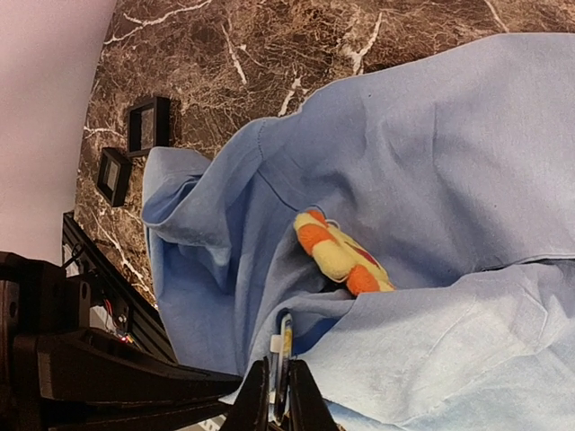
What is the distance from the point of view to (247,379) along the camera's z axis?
7.8cm

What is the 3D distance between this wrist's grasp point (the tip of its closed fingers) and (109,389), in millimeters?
56

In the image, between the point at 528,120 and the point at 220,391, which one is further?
the point at 528,120

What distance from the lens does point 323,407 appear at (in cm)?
6.5

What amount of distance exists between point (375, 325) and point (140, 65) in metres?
0.43

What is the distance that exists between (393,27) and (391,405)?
0.28 metres

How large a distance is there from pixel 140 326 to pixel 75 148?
370mm

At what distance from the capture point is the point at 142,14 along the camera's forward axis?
1.206 feet

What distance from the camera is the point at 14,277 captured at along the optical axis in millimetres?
81

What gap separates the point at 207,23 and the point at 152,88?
117 mm

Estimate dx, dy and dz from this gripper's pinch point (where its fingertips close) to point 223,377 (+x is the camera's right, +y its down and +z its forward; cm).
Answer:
(-2.2, 1.1, 1.5)

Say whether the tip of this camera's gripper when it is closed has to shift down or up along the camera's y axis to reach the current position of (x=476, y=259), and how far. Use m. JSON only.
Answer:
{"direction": "up", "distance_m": 0.021}

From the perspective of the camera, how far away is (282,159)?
22.4cm

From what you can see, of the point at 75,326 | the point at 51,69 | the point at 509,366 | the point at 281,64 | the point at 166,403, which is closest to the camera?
the point at 166,403

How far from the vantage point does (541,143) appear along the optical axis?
0.16m

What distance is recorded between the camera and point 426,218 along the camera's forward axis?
0.20 metres

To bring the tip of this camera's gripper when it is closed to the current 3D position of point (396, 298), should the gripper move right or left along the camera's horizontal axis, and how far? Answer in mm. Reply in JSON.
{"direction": "right", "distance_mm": 57}

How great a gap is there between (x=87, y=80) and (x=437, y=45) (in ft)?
1.86

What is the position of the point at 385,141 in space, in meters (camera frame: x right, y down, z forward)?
(0.076, -0.053, 0.207)

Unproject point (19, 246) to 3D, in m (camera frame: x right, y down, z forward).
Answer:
(-0.569, 0.066, 0.505)

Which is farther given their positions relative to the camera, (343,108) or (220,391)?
(343,108)

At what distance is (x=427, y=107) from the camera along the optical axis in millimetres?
192

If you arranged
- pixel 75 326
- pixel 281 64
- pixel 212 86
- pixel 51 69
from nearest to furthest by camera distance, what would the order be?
1. pixel 75 326
2. pixel 281 64
3. pixel 212 86
4. pixel 51 69

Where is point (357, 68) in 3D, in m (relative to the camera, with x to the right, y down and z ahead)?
(0.063, -0.120, 0.226)

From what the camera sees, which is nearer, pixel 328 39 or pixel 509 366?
pixel 509 366

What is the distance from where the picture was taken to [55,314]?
0.335 ft

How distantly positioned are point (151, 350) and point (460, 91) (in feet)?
1.70
